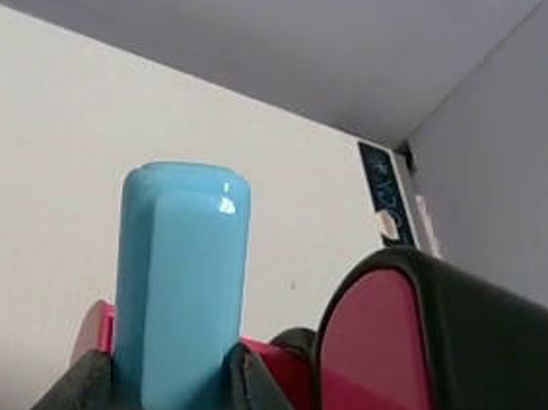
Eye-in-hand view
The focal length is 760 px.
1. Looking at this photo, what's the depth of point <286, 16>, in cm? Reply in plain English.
Point <286, 16> has a depth from the camera of 59.4 centimeters.
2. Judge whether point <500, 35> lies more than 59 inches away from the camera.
no
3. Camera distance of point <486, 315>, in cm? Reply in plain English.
The estimated depth of point <486, 315> from the camera is 24.4 centimeters.
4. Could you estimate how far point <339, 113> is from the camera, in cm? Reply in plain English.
From the lens, point <339, 113> is about 67.5 centimeters away.
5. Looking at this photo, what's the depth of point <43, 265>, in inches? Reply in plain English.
In camera coordinates, point <43, 265> has a depth of 15.3 inches.
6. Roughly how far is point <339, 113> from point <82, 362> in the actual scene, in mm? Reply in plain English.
The vector from point <339, 113> to point <82, 362> has a length of 561 millimeters.
